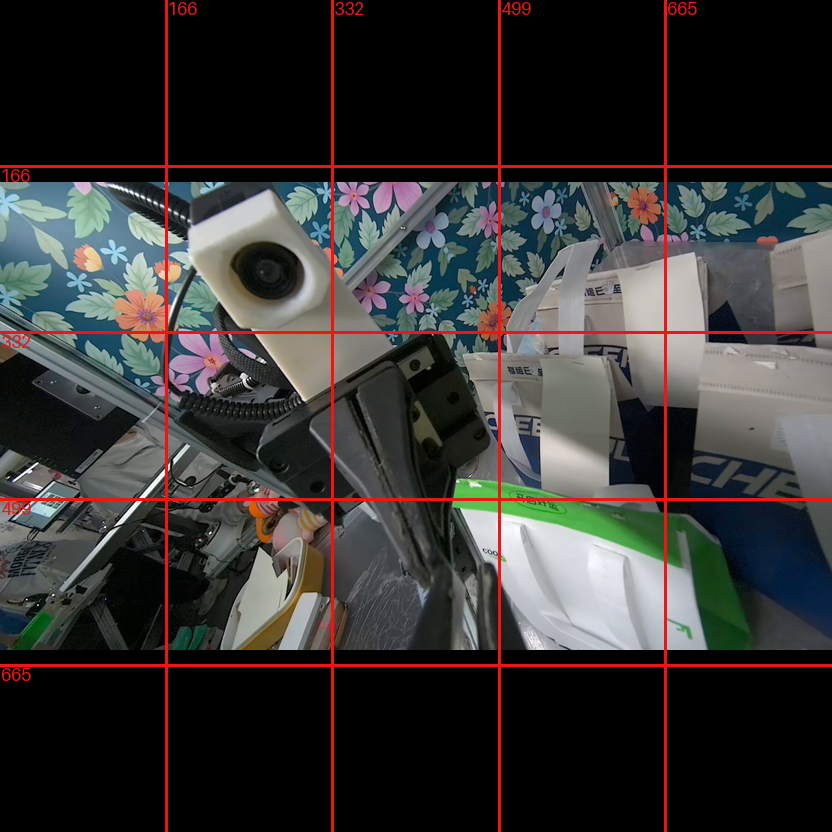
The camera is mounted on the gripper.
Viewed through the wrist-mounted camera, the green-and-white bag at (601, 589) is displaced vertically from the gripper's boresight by 12.8 cm down.
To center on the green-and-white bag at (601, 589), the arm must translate right.
